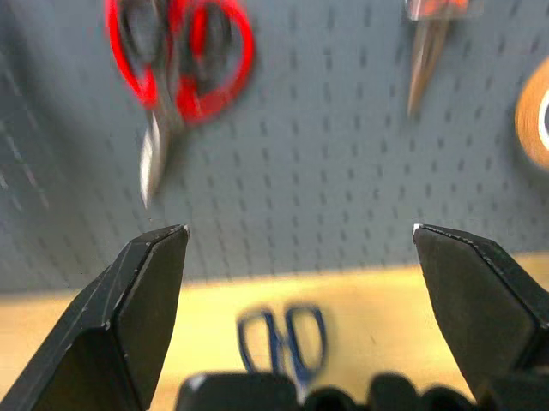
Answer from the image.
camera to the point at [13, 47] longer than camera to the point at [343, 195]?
no
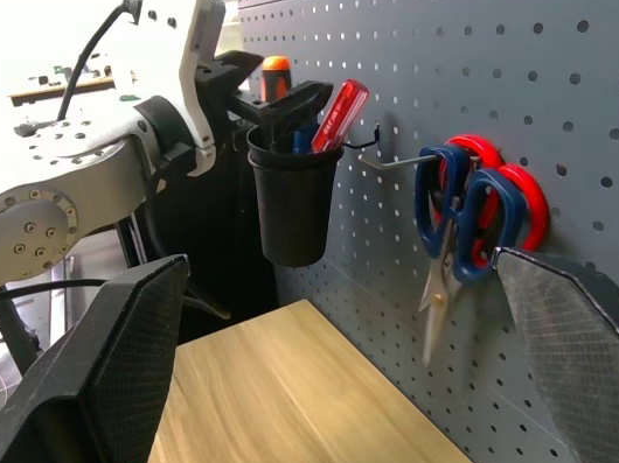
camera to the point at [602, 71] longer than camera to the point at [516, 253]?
yes
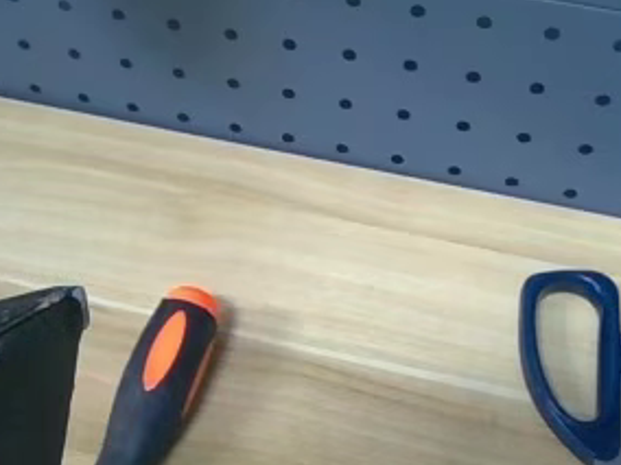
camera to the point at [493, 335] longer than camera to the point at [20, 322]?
yes
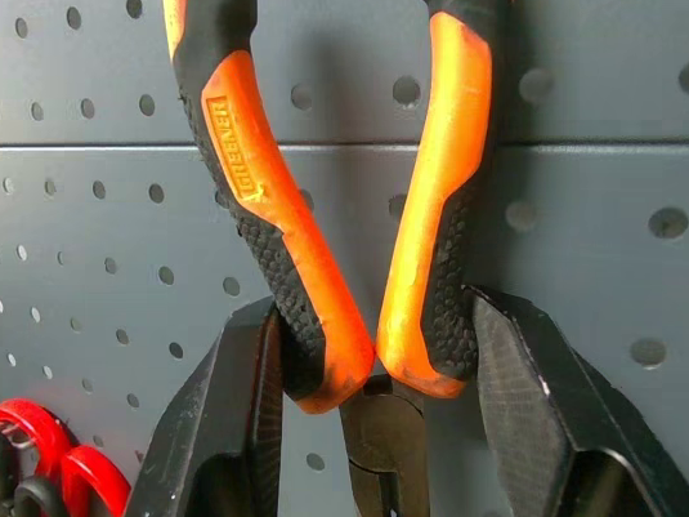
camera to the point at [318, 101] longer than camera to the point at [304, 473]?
no
